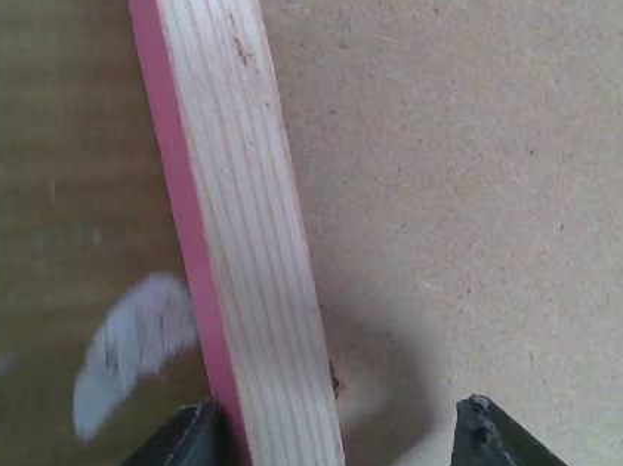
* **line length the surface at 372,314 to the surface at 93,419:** 5.2 centimetres.
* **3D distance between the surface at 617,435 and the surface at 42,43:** 15.2 centimetres.
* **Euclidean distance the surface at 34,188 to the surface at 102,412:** 3.6 centimetres.
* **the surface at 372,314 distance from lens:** 11.2 centimetres.
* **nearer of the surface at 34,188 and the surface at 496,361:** The surface at 34,188.
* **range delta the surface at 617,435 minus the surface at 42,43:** 5.7 centimetres.
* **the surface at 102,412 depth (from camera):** 9.2 centimetres.
